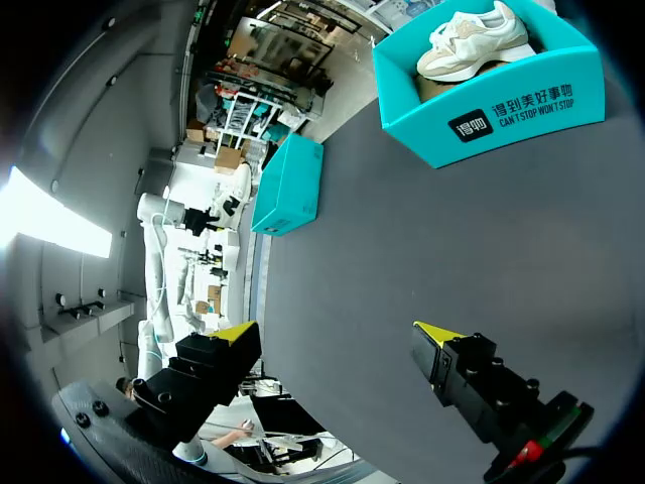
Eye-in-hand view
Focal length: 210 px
distance camera the spot at pixel x=228, y=266
=> ~2.08 m.
What distance is the spot at pixel x=476, y=237 from the camera at?
=> ~0.26 m.
Let me know whether the spot at pixel x=298, y=91 is farther from the camera than 5 m.
=> No.
